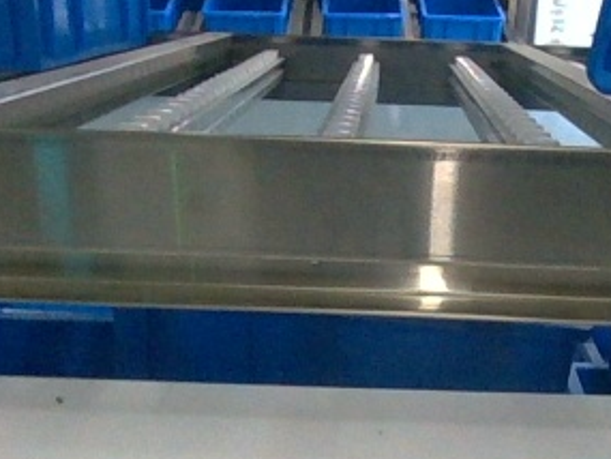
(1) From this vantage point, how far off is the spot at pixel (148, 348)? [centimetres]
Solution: 84.4 cm.
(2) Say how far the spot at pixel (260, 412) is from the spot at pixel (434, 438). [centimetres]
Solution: 11.0 cm.
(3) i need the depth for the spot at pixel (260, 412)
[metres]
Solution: 0.533 m.
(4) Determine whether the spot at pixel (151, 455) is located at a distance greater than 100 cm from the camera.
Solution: Nope.
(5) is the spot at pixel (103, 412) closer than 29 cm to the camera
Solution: Nope.
